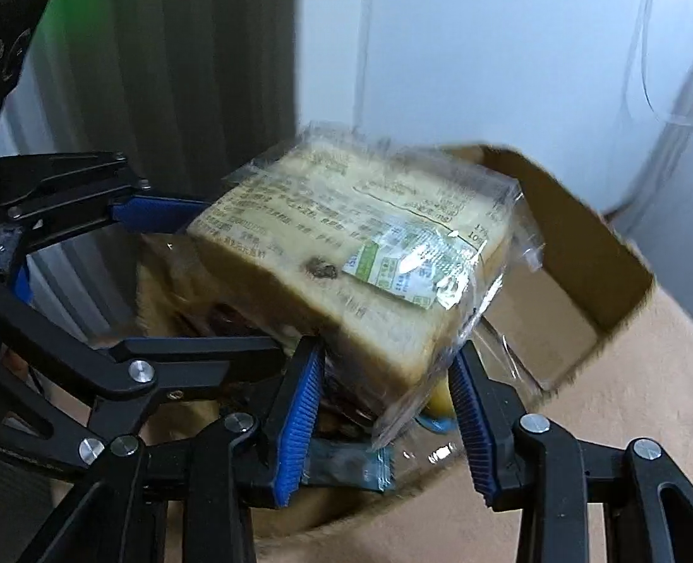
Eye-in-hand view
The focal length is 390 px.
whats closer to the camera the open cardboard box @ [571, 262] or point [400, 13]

Point [400, 13].

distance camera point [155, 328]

16.6 cm.

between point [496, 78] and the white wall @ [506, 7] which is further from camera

Point [496, 78].

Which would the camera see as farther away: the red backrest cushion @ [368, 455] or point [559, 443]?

I'd need a view that shows the red backrest cushion, and this one doesn't.

